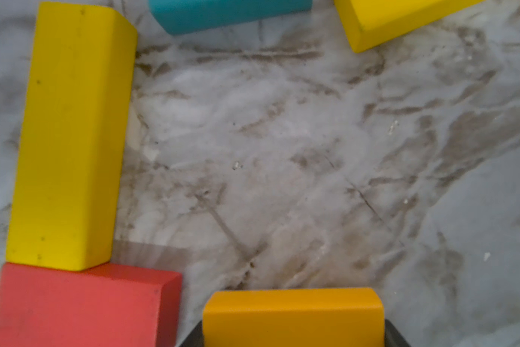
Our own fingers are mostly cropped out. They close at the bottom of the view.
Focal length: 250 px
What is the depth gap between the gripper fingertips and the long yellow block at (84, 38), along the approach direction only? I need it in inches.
About 1.6 inches.
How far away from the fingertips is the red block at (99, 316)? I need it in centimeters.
About 7.0 centimeters from the red block at (99, 316).
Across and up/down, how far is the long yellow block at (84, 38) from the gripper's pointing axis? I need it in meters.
It's 0.078 meters to the left and 0.093 meters up in the gripper's frame.
